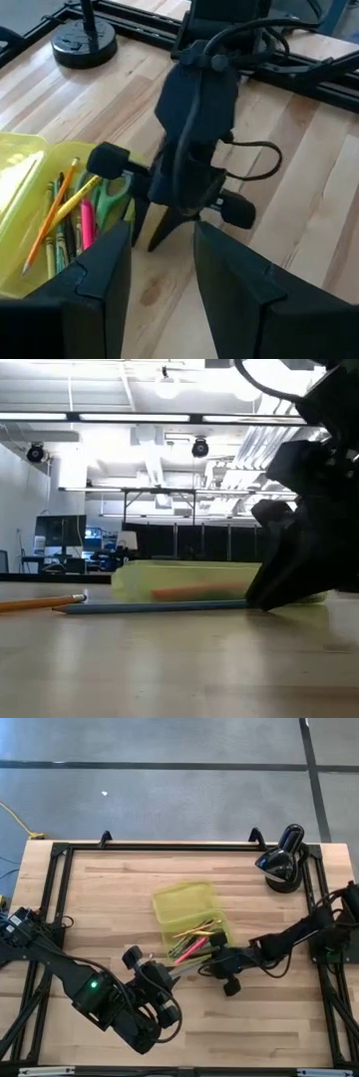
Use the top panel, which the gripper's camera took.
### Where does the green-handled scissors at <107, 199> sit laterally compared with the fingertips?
I'd say 1.9 in to the left.

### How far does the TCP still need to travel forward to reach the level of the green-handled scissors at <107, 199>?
10.9 in from the fingertips.

